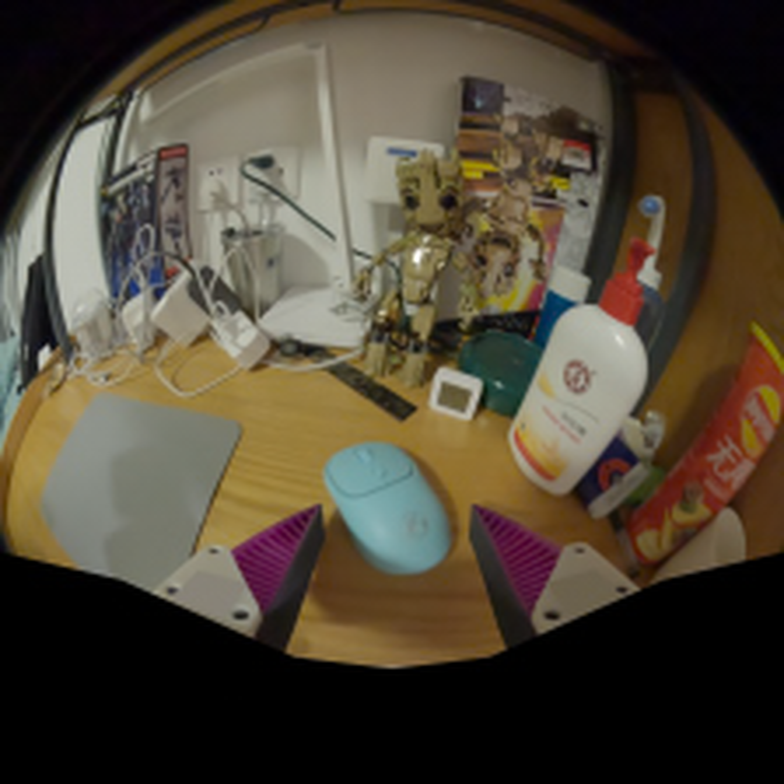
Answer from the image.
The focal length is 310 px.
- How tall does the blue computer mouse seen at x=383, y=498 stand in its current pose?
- 3.2 centimeters
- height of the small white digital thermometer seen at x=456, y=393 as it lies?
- 4.3 centimeters
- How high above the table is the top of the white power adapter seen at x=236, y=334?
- 4.4 centimeters
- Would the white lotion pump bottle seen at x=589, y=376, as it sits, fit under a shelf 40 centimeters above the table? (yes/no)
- yes
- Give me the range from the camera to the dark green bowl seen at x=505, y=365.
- 30.0 centimeters
